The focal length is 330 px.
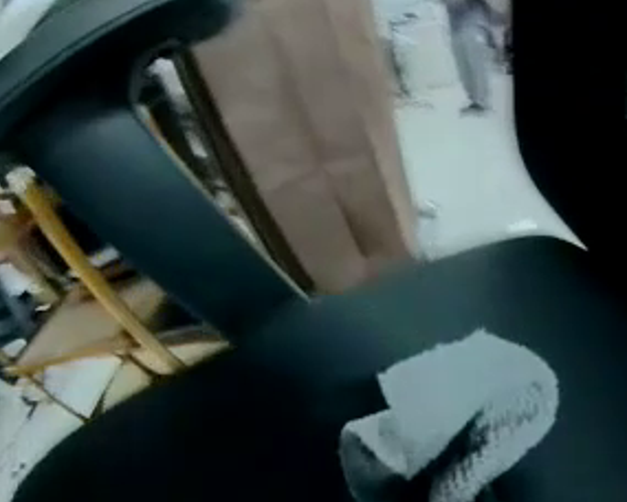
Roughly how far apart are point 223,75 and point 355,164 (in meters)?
0.27

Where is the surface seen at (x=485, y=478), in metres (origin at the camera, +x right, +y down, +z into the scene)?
(0.047, 0.068, 0.075)

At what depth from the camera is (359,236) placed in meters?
0.70

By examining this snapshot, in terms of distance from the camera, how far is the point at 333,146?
603 millimetres

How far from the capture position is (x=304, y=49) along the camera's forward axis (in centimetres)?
53.3

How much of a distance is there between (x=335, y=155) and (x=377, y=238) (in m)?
0.19

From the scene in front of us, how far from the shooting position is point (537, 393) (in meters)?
0.08

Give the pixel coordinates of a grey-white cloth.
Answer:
[454, 406]

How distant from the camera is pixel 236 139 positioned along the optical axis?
0.62 m

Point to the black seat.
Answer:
[251,406]

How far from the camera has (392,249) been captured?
706mm

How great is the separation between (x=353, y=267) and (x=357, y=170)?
226mm

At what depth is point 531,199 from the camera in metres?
1.39

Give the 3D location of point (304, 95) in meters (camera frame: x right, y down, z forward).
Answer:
(-0.025, -0.254, 0.570)

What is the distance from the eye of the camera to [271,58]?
550mm
